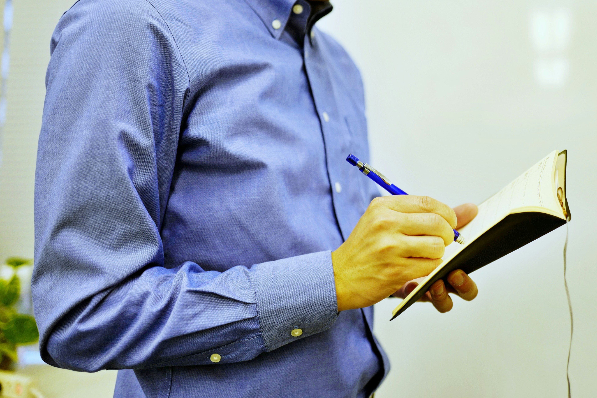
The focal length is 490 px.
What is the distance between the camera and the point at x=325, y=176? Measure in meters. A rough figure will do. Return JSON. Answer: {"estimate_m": 0.51}
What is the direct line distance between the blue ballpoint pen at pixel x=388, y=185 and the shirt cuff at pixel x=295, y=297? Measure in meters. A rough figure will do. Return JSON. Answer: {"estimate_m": 0.15}
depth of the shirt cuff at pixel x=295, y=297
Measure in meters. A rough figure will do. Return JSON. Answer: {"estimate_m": 0.39}
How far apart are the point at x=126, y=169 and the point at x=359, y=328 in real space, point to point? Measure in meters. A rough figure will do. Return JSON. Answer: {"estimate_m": 0.29}
